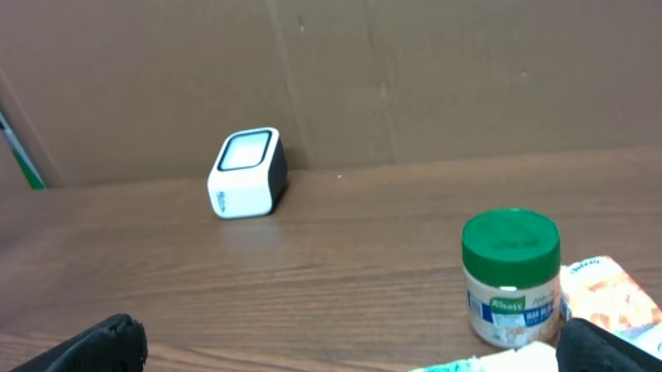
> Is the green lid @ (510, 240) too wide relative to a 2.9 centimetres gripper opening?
yes
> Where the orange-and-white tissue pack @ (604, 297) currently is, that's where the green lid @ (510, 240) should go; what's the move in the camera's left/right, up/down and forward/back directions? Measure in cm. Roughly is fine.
right by 7 centimetres, then down by 4 centimetres, then forward by 1 centimetre
